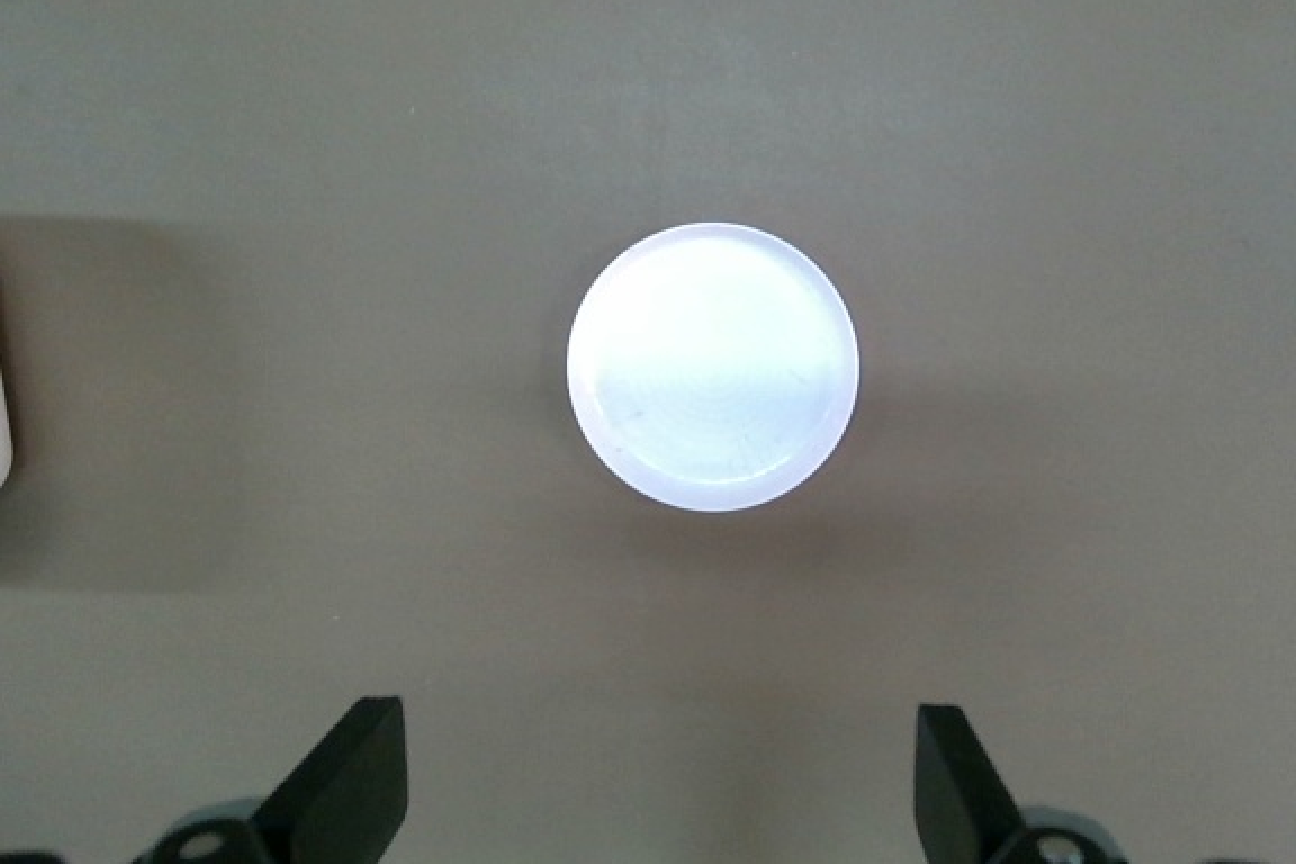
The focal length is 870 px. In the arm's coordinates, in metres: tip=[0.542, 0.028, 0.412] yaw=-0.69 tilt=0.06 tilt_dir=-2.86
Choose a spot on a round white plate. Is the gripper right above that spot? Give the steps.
Round white plate: pixel (712, 365)
Going straight down, the gripper lands at: (725, 394)
Offset right in the picture ≈ -0.009 m
Offset up in the picture ≈ 0.019 m
Picture right, in the arm's axes = (cos(yaw), sin(yaw)) = (cos(-0.69), sin(-0.69)) = (0.771, -0.637)
Picture up, in the arm's axes = (-sin(yaw), cos(yaw)) = (0.637, 0.771)
Move = offset right × picture right + offset up × picture up = -0.009 × (0.771, -0.637) + 0.019 × (0.637, 0.771) = (0.005, 0.020) m
New position = tip + move = (0.542, 0.028) + (0.005, 0.020) = (0.547, 0.048) m
Length of the move = √(0.005² + 0.020²) = 0.021 m
Lined up (within 0.02 m)? 0.021 ≥ 0.02, so no
